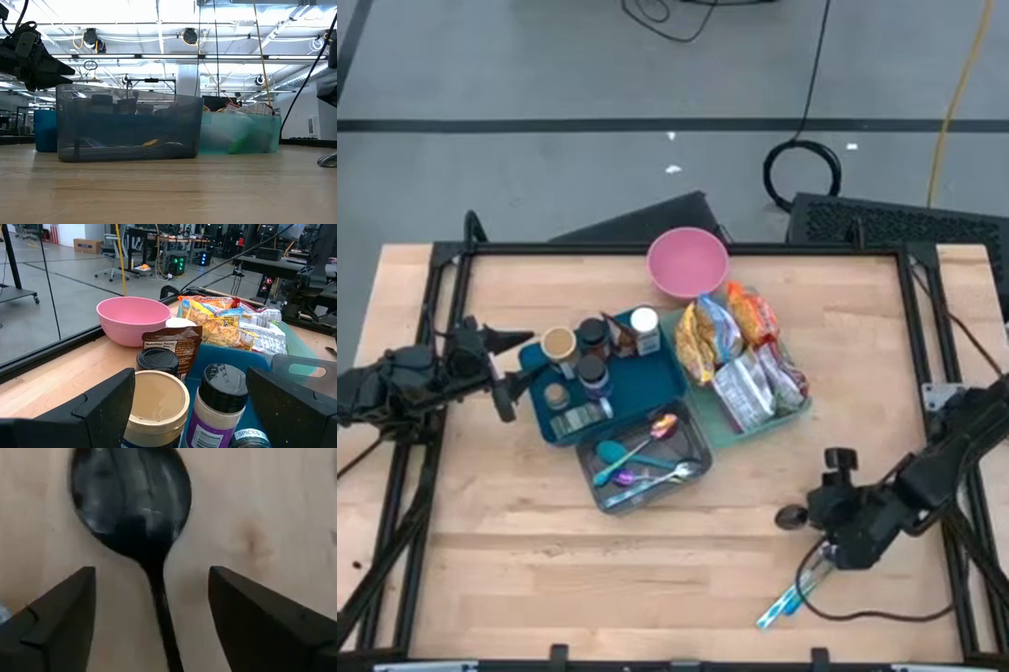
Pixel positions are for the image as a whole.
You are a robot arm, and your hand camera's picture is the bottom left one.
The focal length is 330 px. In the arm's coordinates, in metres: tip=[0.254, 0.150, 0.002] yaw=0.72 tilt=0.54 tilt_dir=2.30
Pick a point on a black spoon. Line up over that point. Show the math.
Black spoon: at (131, 485)
Where the gripper would land: (151, 577)
Error right in the picture ≈ -0.007 m
Error up in the picture ≈ 0.030 m
Picture right, in the arm's axes = (cos(yaw), sin(yaw)) = (cos(0.72), sin(0.72)) = (0.752, 0.659)
Picture up, in the arm's axes = (-sin(yaw), cos(yaw)) = (-0.659, 0.752)
Move = error right * picture right + error up * picture up = -0.007 * (0.752, 0.659) + 0.030 * (-0.659, 0.752) = (-0.025, 0.018) m
New position = tip + move = (0.254, 0.150) + (-0.025, 0.018) = (0.229, 0.168) m
Length of the move = sqrt((-0.025)^2 + 0.018^2) = 0.031 m
Lined up to begin with (within 0.02 m)? 0.031 >= 0.02, so no
